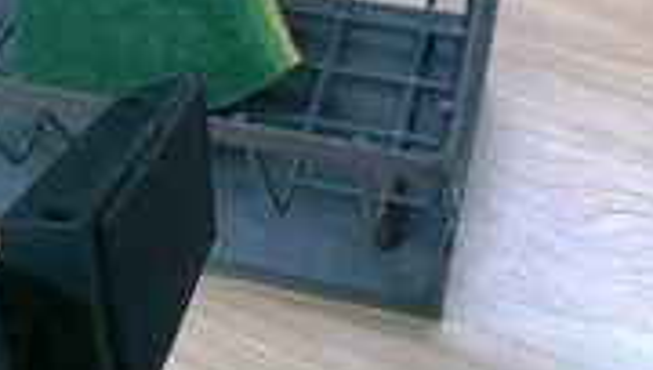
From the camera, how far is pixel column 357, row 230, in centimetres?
Depth: 24.8 cm.

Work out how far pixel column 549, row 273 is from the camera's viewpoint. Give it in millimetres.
Approximately 254 mm.

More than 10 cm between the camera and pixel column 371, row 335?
Yes.

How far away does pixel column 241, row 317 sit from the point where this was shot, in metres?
Close to 0.260 m.

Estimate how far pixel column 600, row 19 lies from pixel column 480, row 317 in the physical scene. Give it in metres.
Roughly 0.128 m.

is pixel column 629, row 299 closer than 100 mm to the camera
No.

